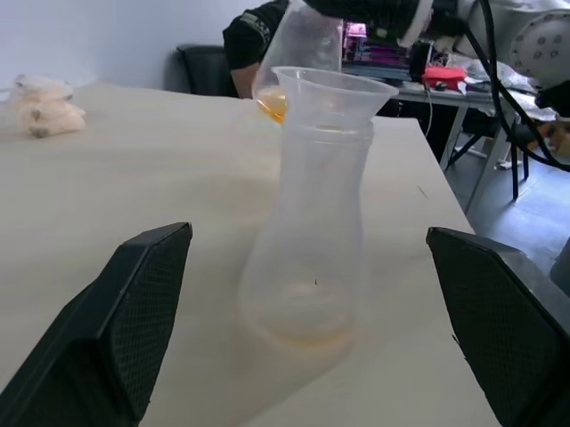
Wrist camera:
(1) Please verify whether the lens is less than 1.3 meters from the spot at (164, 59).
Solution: Yes
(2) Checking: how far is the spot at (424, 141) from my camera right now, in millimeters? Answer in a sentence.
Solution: The distance between the lens and the spot at (424, 141) is 591 millimeters.
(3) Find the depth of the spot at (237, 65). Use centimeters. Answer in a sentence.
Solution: Measured from the camera, the spot at (237, 65) is 86.0 centimeters away.
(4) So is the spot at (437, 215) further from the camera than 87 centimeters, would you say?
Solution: No
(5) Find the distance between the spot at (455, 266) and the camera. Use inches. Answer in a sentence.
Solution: The estimated depth of the spot at (455, 266) from the camera is 3.4 inches.
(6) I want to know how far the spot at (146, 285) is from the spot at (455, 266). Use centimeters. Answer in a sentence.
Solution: As the crow flies, the spot at (146, 285) to the spot at (455, 266) is 7.2 centimeters.
